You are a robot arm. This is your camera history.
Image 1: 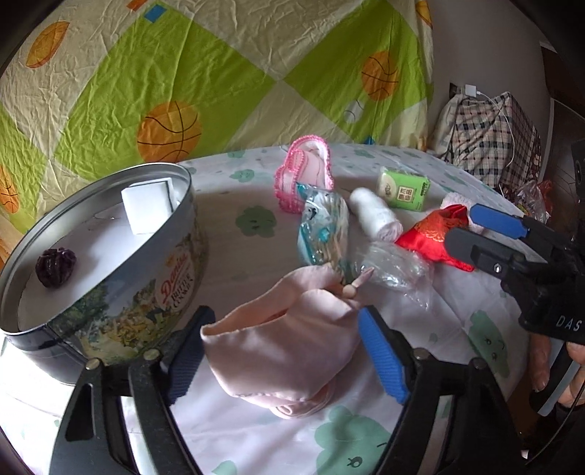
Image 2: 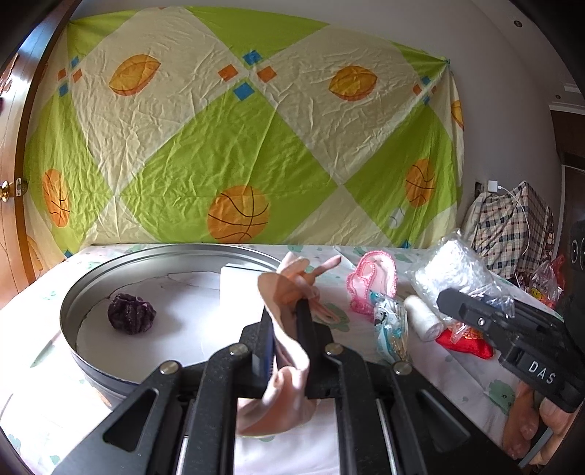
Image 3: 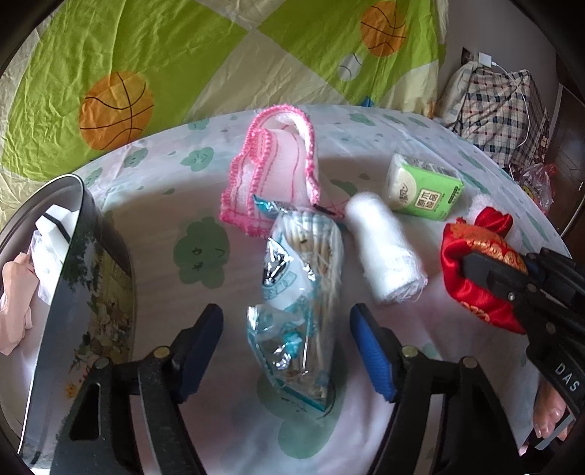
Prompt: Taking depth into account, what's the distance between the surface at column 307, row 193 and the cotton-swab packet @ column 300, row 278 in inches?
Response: 2.2 inches

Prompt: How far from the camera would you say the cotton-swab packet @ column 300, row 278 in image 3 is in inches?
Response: 4.1 inches

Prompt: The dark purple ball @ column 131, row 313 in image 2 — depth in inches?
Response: 7.6 inches

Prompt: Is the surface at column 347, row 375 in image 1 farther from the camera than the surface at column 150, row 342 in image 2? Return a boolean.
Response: false

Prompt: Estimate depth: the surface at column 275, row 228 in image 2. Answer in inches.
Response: 21.8 inches

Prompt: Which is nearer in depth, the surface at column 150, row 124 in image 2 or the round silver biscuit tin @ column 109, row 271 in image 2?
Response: the round silver biscuit tin @ column 109, row 271 in image 2

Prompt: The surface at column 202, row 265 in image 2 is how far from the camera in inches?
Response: 13.2 inches

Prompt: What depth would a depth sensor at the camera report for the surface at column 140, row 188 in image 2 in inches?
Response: 16.9 inches

